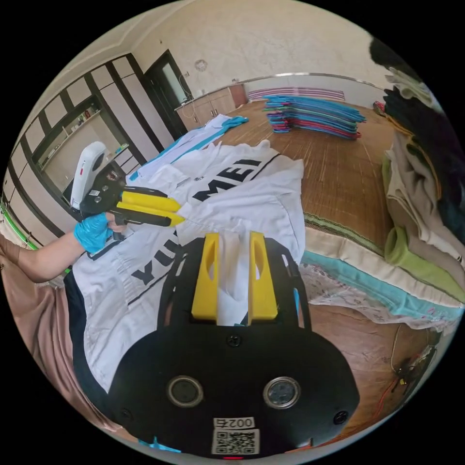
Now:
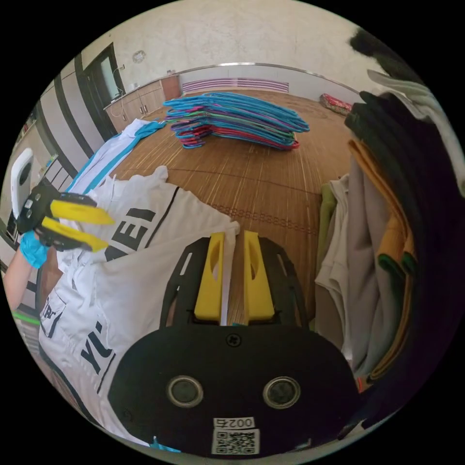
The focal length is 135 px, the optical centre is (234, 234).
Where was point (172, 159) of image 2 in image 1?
[267, 138]
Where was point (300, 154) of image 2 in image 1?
[362, 143]
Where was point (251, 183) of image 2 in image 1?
[332, 153]
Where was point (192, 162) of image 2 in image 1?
[284, 140]
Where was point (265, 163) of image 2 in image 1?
[339, 145]
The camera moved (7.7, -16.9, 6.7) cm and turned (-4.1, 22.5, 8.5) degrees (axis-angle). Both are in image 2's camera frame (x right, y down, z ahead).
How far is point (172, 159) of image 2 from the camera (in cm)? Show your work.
In image 1: (267, 138)
Lens distortion: too large to triangulate
Depth by eye ≈ 32.1 cm
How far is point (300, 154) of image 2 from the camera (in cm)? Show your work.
In image 1: (362, 143)
Lens distortion: too large to triangulate
Depth by eye ≈ 32.3 cm
